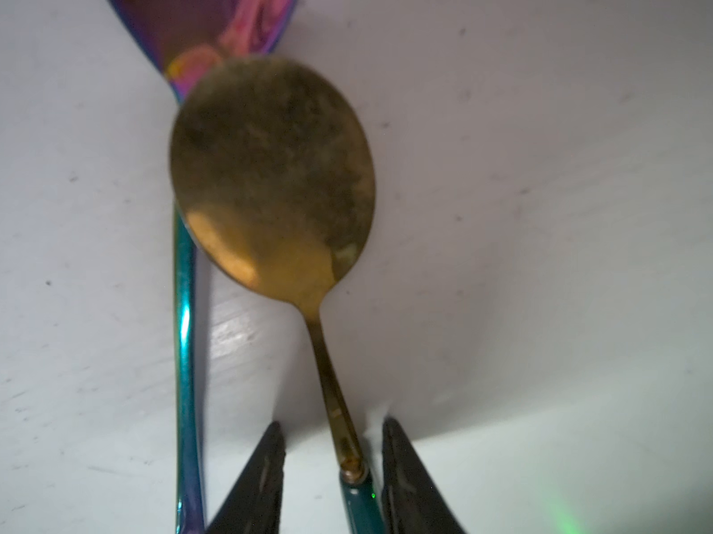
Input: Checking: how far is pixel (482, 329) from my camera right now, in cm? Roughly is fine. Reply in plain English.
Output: Measured from the camera, pixel (482, 329) is 8cm away.
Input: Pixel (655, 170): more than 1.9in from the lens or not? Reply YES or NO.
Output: YES
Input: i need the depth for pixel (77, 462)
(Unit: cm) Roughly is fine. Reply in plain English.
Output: The camera sees pixel (77, 462) at a depth of 8cm.
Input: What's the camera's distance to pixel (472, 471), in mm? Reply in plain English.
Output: The estimated depth of pixel (472, 471) from the camera is 100mm.
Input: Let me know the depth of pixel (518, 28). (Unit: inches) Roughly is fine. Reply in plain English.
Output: Pixel (518, 28) has a depth from the camera of 2in.
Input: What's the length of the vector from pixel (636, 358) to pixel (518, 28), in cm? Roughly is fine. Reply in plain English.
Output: A straight line from pixel (636, 358) to pixel (518, 28) would be 8cm long.
